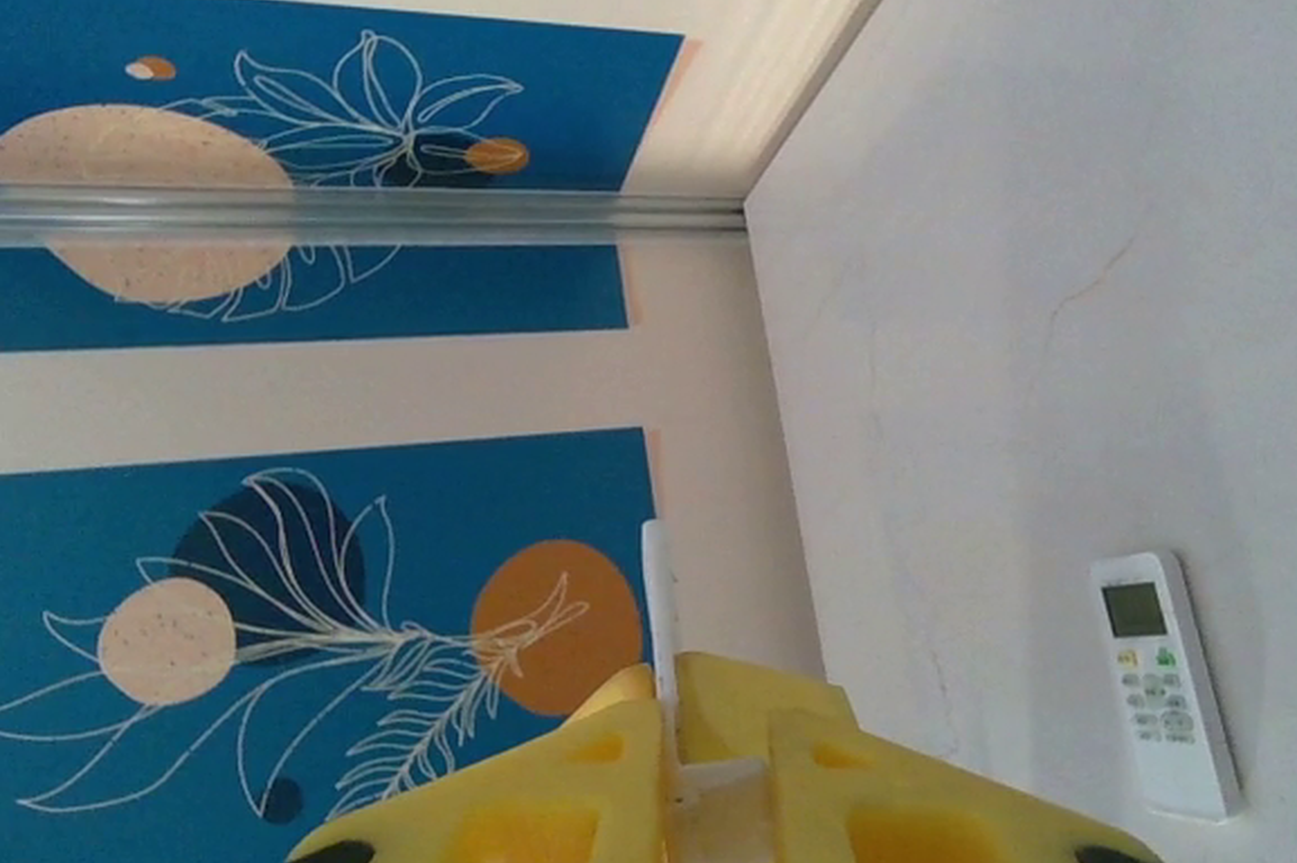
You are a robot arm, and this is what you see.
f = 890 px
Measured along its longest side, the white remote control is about 0.13 metres.
